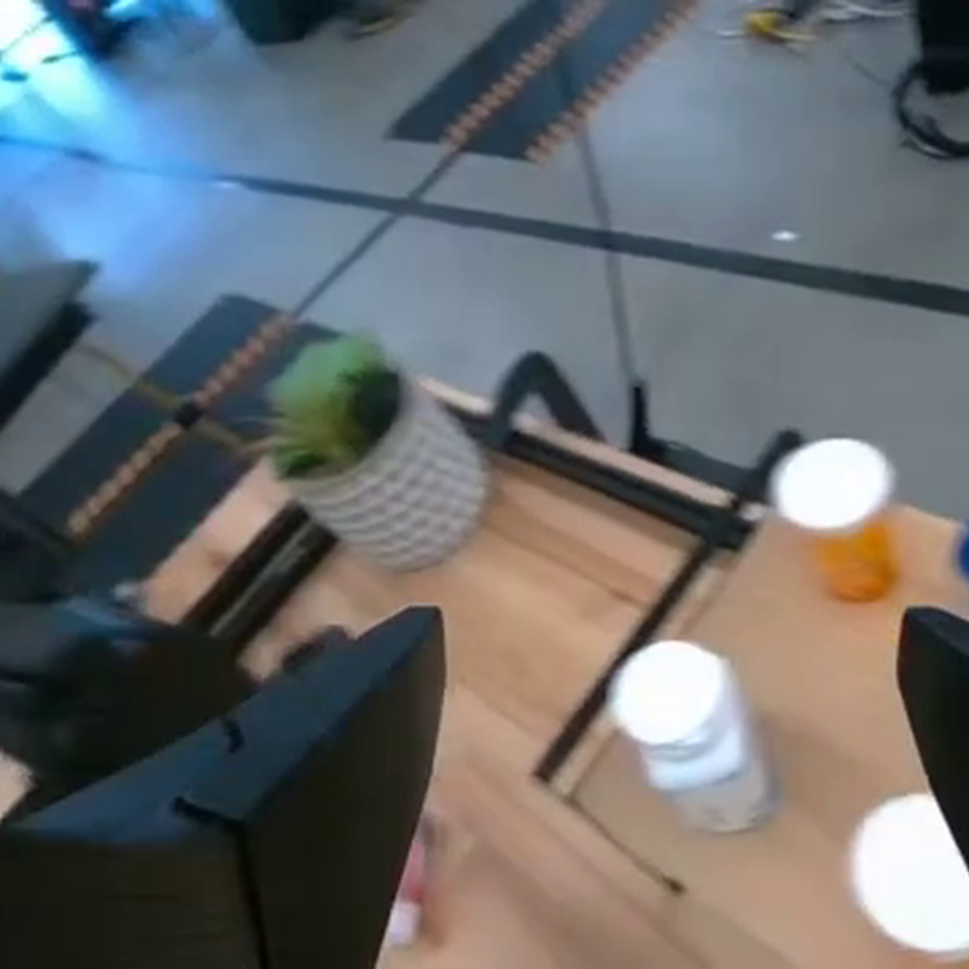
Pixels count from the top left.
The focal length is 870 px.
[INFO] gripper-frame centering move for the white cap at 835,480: 8.6 centimeters to the right, 6.6 centimeters down
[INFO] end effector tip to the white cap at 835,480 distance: 26.5 centimeters
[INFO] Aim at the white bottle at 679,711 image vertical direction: down
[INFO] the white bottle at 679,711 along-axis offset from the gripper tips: 16.1 centimeters
